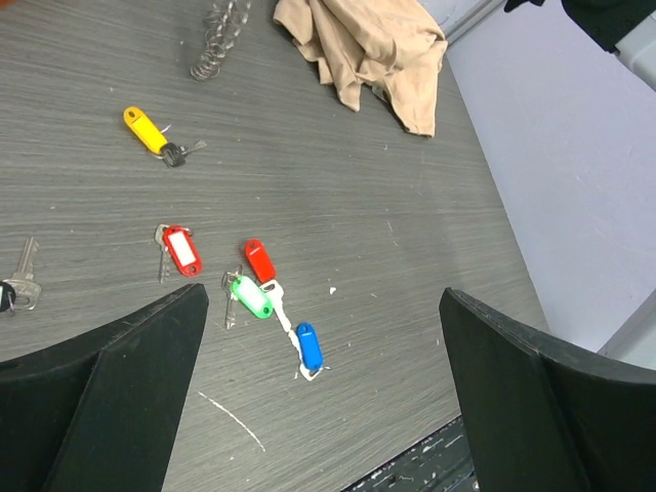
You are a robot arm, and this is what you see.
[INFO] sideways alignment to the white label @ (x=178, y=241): 131 millimetres left
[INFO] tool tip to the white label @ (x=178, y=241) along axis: 148 millimetres
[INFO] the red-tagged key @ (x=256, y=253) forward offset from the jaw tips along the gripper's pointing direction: 166 millimetres
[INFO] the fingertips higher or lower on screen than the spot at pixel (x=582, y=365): higher
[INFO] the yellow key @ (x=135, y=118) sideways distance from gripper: 174 millimetres left
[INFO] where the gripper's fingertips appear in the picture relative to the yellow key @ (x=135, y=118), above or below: below
